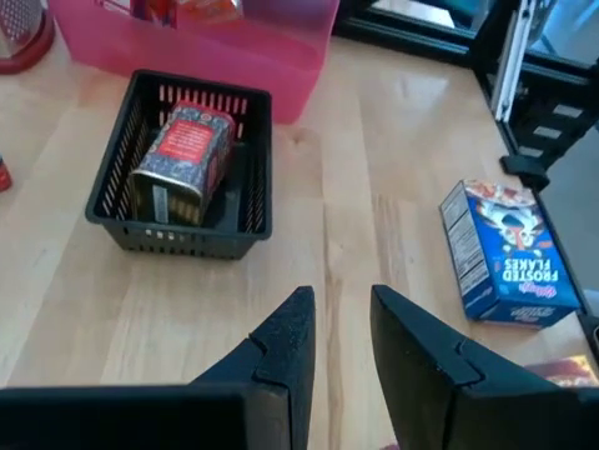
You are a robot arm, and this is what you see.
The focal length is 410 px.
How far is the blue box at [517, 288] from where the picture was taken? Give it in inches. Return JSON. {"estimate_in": 11.8}
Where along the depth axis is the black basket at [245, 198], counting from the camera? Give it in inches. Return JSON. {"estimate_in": 12.9}
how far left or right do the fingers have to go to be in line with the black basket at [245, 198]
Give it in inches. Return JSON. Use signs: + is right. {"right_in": -2.3}
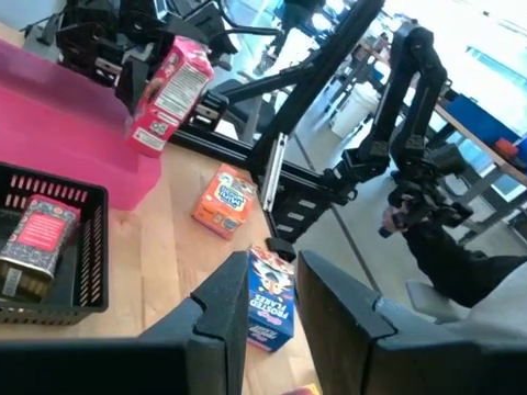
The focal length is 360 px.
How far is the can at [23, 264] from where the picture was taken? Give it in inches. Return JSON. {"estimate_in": 10.7}
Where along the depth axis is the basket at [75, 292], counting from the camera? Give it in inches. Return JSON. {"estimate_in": 13.6}
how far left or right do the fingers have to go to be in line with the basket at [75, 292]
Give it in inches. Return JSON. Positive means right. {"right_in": -6.7}
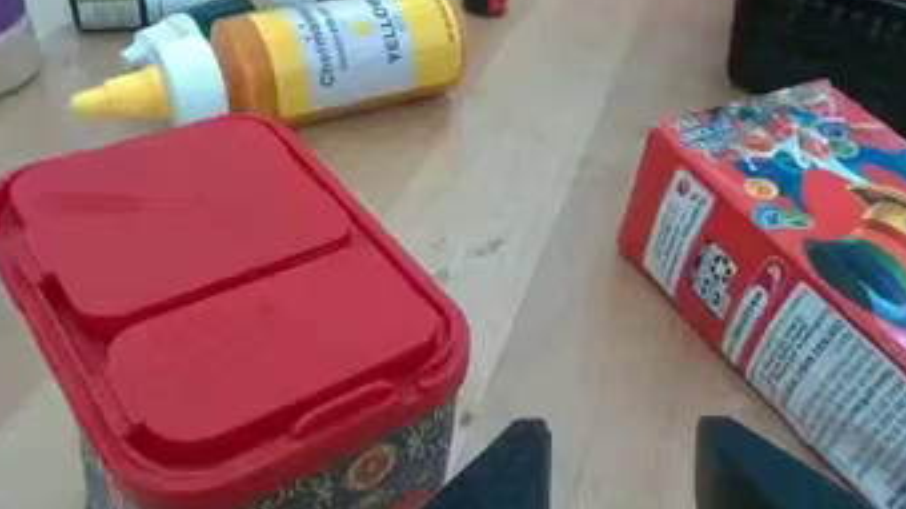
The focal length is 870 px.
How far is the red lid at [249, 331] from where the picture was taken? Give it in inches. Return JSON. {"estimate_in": 4.5}
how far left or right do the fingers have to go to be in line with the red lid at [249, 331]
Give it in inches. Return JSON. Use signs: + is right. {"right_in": -1.9}
